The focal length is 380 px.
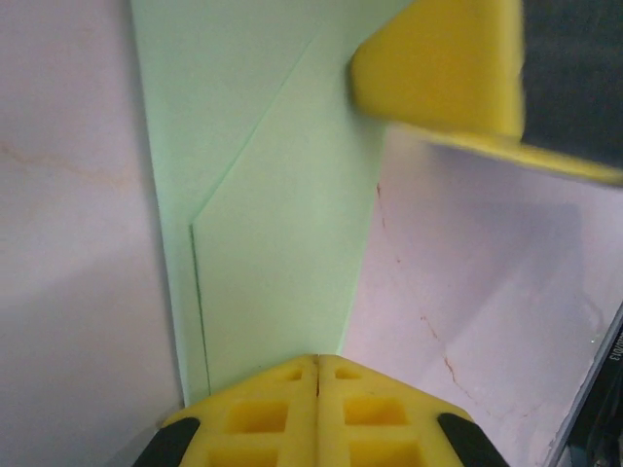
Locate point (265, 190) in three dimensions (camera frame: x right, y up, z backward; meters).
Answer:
(-0.010, 0.009, -0.082)

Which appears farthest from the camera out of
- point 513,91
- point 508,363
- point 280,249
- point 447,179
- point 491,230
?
point 508,363

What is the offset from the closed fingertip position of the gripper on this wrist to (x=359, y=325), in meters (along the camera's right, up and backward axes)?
(0.012, 0.009, -0.012)

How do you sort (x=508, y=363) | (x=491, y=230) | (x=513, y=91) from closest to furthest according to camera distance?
(x=513, y=91)
(x=491, y=230)
(x=508, y=363)

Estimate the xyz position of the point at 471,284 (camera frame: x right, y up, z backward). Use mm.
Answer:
(60, -19, -142)

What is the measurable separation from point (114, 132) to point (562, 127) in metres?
0.076

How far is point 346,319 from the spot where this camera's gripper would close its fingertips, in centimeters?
1.6

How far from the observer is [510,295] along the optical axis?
0.540ft

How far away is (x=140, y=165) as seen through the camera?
0.217ft

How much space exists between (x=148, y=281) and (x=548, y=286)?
19.5 centimetres

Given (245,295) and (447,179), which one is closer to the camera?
(245,295)

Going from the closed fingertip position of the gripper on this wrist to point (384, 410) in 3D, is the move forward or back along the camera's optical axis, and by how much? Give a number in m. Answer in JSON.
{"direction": "back", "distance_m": 0.022}

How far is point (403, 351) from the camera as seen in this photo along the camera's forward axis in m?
0.120

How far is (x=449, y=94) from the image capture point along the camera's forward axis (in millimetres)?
73

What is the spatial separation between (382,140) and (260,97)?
39 mm

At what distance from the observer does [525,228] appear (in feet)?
0.549

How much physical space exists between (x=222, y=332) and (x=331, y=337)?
1.24 inches

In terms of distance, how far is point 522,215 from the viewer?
6.48 inches

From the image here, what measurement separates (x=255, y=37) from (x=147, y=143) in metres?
0.032

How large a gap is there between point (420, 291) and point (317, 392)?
6.1 cm

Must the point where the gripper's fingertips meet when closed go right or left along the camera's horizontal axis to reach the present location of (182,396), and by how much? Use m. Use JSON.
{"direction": "left", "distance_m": 0.027}

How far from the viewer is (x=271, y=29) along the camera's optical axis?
79 millimetres

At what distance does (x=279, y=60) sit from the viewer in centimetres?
8.2

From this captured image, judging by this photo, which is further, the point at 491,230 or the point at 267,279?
the point at 491,230

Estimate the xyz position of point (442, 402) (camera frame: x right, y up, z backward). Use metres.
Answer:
(0.023, -0.030, -0.068)

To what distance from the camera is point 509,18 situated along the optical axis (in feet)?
0.210
